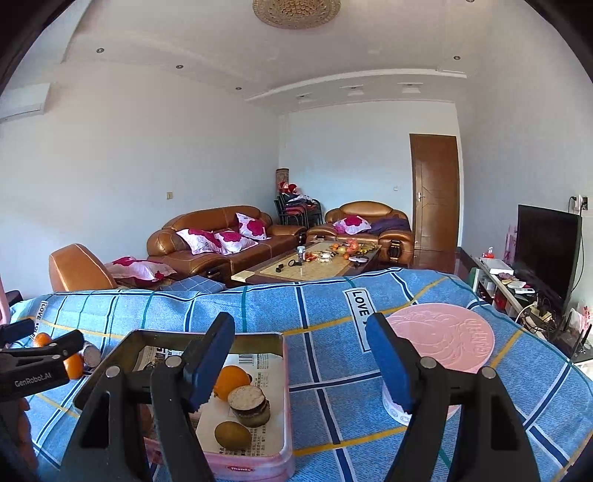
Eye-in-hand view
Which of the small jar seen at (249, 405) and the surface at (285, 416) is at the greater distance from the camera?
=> small jar seen at (249, 405)
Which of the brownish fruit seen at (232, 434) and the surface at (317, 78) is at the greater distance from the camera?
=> surface at (317, 78)
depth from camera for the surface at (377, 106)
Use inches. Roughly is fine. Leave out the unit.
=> 135
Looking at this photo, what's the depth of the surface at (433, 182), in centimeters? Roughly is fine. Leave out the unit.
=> 342
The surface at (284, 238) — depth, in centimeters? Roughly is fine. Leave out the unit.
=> 319
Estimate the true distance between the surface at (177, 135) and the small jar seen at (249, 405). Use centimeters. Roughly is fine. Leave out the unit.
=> 316
